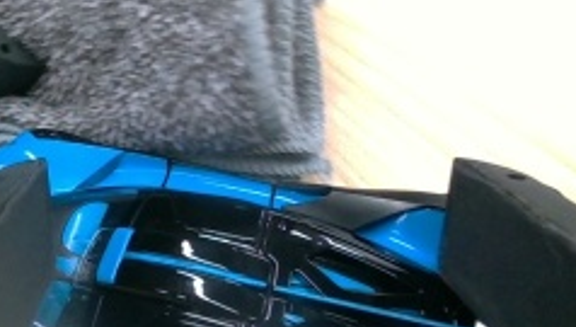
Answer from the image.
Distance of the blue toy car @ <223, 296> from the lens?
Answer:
Roughly 9.0 cm
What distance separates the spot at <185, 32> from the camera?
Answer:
Roughly 11.9 cm
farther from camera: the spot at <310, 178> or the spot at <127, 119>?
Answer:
The spot at <310, 178>
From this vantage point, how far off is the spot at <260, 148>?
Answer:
Roughly 12.5 cm
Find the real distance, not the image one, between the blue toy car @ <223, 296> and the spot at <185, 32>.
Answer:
Roughly 6.2 cm
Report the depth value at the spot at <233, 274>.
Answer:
Roughly 9.3 cm
